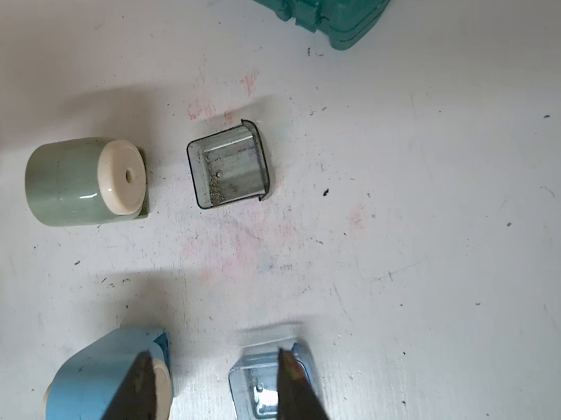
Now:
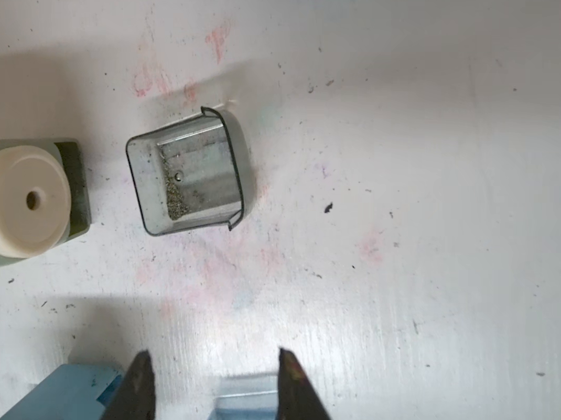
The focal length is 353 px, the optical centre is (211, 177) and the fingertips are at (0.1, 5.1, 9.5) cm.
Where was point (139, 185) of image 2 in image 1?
[194, 176]
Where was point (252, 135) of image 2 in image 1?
[272, 144]
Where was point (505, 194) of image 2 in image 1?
[440, 177]
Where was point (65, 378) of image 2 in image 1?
[121, 334]
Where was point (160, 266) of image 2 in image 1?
[201, 243]
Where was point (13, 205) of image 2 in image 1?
[120, 175]
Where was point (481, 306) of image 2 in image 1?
[432, 257]
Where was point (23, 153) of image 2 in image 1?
[125, 144]
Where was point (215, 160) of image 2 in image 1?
[245, 161]
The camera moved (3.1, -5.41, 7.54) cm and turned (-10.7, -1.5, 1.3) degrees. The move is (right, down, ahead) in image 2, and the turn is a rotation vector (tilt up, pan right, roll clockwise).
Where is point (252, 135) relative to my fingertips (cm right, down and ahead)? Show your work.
Same point in image 1: (272, 144)
Lens distortion: small
With the camera's turn undone = (272, 144) rotated by (10.7, 1.5, -1.3) degrees = (282, 74)
Disparity in y = 74 - 135 = -61 px
Pixels from centre = 74 - 177 = -103 px
Depth = (focal length * move down - pixels from centre * move ahead) / disparity = (353 * (-5.41) - (-103) * 7.54) / (-61) = (-1909.73 - (-776.62)) / (-61) = -1133.11 / (-61) = 18.6 cm
Right of the camera = (x - centre x) * depth / focal length = (252 - 211) * 18.6 / 353 = 2.2 cm
Down from the camera = (y - centre y) * depth / focal length = (135 - 177) * 18.6 / 353 = -2.2 cm
Offset = (right, down, depth) - fingertips = (2.2, -2.2, 18.6) - (0.1, 5.1, 9.5) = (2.1, -7.3, 9.1) cm
Between the fingers? no
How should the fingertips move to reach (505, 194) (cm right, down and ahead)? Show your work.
Same point in image 1: (440, 177)
Lens distortion: small
With the camera's turn undone = (440, 177) rotated by (10.7, 1.5, -1.3) degrees = (457, 104)
Disparity in y = 104 - 194 = -90 px
Pixels from centre = 104 - 177 = -73 px
Depth = (focal length * move down - pixels from centre * move ahead) / disparity = (353 * (-5.41) - (-73) * 7.54) / (-90) = (-1909.73 - (-550.42)) / (-90) = -1359.31 / (-90) = 15.1 cm
Right of the camera = (x - centre x) * depth / focal length = (505 - 211) * 15.1 / 353 = 12.6 cm
Down from the camera = (y - centre y) * depth / focal length = (194 - 177) * 15.1 / 353 = 0.7 cm
Offset = (right, down, depth) - fingertips = (12.6, 0.7, 15.1) - (0.1, 5.1, 9.5) = (12.5, -4.4, 5.6) cm
Between the fingers? no
